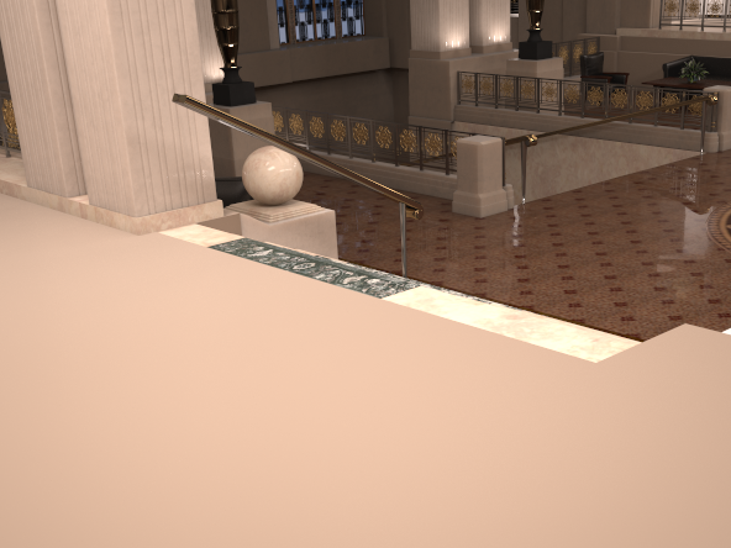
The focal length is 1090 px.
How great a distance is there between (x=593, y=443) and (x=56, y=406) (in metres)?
2.45

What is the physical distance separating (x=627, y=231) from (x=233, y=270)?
557 centimetres

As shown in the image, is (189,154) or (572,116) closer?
(189,154)

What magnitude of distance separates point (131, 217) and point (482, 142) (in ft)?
16.5

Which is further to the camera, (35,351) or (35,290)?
(35,290)

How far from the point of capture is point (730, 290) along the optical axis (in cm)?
929

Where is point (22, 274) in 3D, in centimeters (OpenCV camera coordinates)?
(-222, 2, 724)

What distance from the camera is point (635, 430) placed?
4462mm

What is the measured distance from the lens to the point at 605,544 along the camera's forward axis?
359 centimetres

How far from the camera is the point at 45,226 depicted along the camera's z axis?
27.9 feet

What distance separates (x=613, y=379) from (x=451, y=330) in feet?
3.48

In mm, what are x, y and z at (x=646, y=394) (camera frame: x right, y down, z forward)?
(1264, 536, 4820)

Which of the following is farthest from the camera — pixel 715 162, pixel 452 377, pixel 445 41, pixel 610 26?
pixel 610 26

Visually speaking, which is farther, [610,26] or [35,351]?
[610,26]

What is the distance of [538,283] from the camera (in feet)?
32.0

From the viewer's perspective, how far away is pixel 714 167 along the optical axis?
1421 centimetres

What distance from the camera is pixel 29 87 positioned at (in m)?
8.86

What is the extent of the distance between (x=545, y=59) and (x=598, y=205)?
623 cm

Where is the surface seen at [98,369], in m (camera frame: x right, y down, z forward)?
(-1.33, 0.48, 5.49)

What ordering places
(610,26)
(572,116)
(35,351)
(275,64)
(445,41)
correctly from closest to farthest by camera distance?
1. (35,351)
2. (572,116)
3. (445,41)
4. (610,26)
5. (275,64)

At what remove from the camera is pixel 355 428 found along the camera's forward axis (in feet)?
15.2

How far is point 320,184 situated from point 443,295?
8083 millimetres

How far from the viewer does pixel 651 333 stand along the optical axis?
836 centimetres
